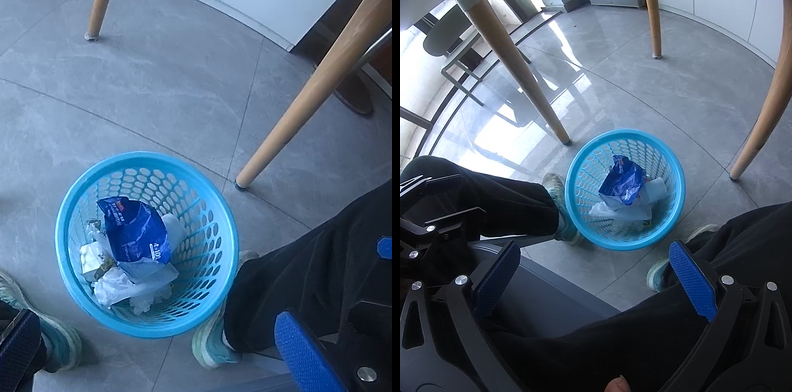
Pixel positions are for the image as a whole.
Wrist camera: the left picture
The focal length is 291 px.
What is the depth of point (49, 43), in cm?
73.6
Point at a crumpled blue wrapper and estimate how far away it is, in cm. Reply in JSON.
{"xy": [136, 230], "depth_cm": 46.2}
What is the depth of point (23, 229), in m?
0.595
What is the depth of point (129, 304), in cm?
49.1
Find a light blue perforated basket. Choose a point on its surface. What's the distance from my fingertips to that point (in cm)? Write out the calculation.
Where the fingertips would meet: at (156, 308), depth ≈ 13.1 cm
Light blue perforated basket: at (201, 299), depth ≈ 44.0 cm
Forward = object depth - fingertip depth = 44.0 - 13.1 = 30.9 cm
Right of the fingertips ≈ 6.8 cm
Down from the fingertips ≈ 7.0 cm
Straight-line distance = √(forward² + right² + down²) = √(30.9² + 6.8² + 7.0²) = 32.4 cm
